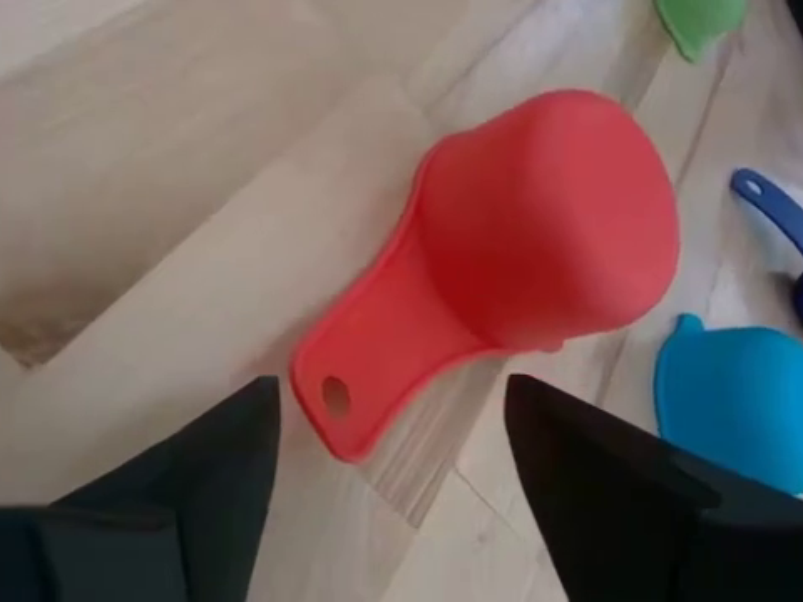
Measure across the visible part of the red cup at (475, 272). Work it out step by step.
True size ≈ 6.3 cm
Edges: (421, 165), (516, 351)
Apparent size = sqrt((516 - 421)^2 + (351 - 165)^2) = 209 px
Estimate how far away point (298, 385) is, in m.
0.122
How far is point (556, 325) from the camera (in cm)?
14.8
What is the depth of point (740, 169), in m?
0.311
